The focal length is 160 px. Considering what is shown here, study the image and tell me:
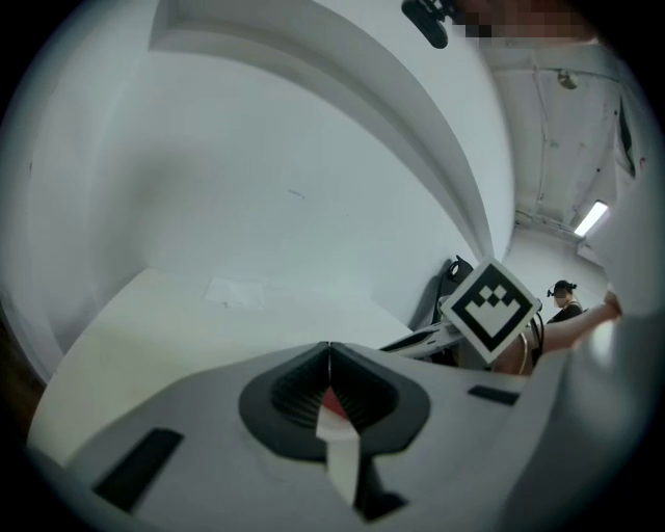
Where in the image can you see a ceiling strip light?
[590, 218]

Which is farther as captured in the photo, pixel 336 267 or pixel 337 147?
pixel 336 267

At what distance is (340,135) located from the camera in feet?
1.207

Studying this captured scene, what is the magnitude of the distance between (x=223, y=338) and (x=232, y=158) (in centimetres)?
37.8

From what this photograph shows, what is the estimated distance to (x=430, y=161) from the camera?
56.3 centimetres

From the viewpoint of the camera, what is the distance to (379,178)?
481 mm

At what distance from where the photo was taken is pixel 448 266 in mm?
1025

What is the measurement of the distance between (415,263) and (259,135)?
82.6 cm

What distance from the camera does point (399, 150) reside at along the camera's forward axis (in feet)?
1.546

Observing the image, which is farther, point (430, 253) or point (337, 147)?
point (430, 253)

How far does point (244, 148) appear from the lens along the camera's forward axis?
0.283 metres

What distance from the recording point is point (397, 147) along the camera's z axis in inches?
18.22

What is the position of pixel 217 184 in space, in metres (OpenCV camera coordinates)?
(-0.264, -0.189, 0.288)

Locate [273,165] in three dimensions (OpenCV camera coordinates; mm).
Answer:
(-144, -247, 330)

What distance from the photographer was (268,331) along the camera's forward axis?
28.3 cm

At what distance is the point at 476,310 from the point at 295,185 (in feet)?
1.401

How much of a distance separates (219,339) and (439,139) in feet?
2.894

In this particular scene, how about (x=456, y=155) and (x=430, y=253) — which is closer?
(x=456, y=155)
